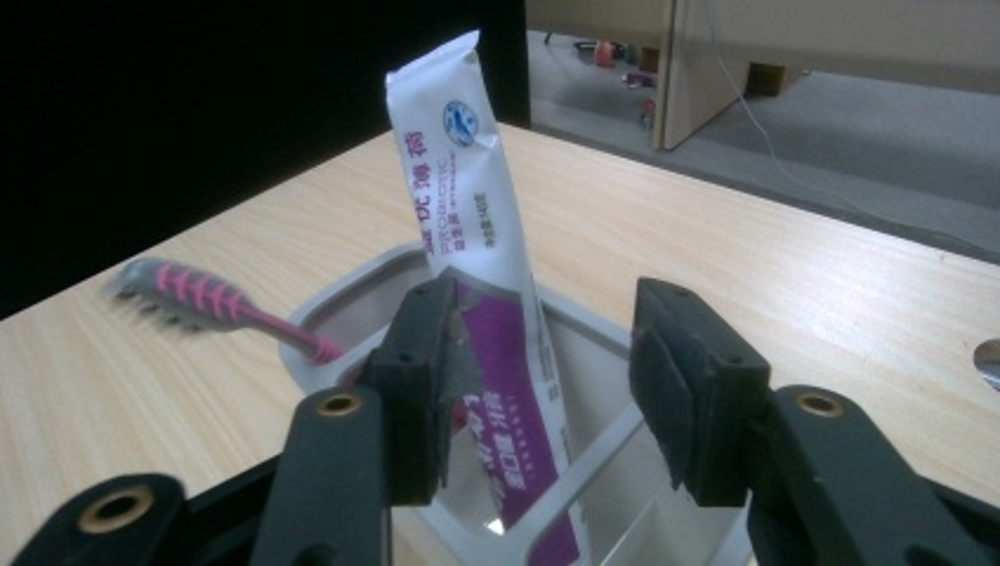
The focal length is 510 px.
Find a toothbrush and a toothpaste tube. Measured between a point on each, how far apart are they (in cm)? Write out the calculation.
Toothbrush: at (178, 288), depth ≈ 12.1 cm
Toothpaste tube: at (456, 170), depth ≈ 14.8 cm
Difference in the image plane ≈ 7.2 cm
Depth difference = 14.8 - 12.1 = 2.7 cm
Total distance = sqrt(difference in the image plane^2 + depth difference^2) = sqrt(7.2^2 + 2.7^2) = 7.7 cm
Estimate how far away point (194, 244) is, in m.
0.434
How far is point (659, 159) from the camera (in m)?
1.659
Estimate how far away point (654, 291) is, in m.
0.094
